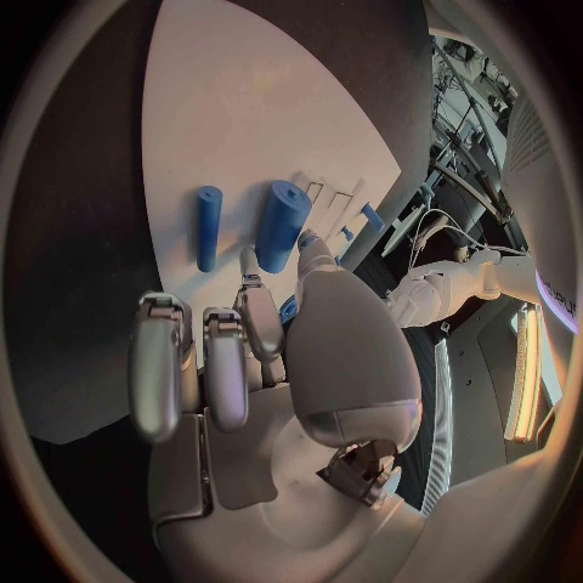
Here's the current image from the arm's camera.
(1) Of the two, the surface at (203, 289) and the thin rod at (208, 226), which one is farther back?
Solution: surface at (203, 289)
(2) how far apart the thick blue cylinder at (282, 224) and the thin rod at (208, 226)
Report lengths in centimeters. Leave out the unit.
Solution: 5.0
(3) I want the one farther from the camera, the surface at (214, 175) or the thick blue cylinder at (282, 224).
Solution: thick blue cylinder at (282, 224)
(4) Can you measure the surface at (293, 153) to the surface at (214, 175), in centimeters? Leave out the unit.
Solution: 5.9
